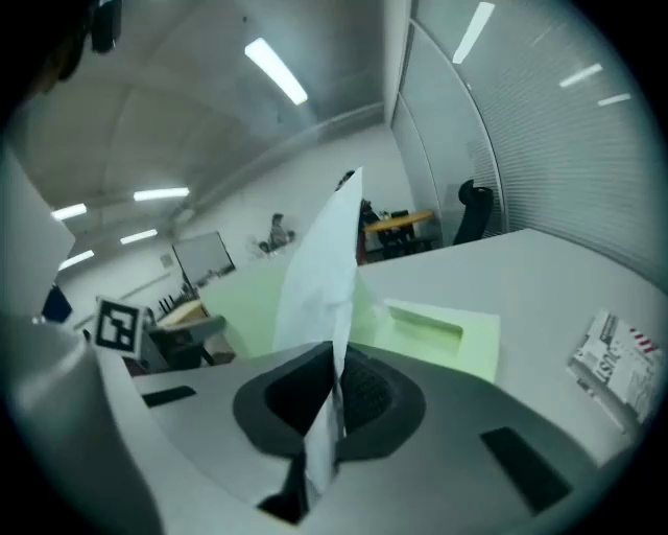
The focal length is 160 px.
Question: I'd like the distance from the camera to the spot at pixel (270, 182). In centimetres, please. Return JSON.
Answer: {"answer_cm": 327.4}

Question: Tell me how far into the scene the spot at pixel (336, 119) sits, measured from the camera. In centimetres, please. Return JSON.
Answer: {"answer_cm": 212.7}

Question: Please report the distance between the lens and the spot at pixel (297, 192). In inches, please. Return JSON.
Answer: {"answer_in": 126.5}

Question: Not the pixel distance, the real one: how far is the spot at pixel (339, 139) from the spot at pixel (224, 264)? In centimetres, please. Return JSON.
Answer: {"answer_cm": 369.9}

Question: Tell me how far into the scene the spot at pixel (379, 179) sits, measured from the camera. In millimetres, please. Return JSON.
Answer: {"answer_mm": 2696}

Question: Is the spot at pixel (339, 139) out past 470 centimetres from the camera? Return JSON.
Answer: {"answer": false}

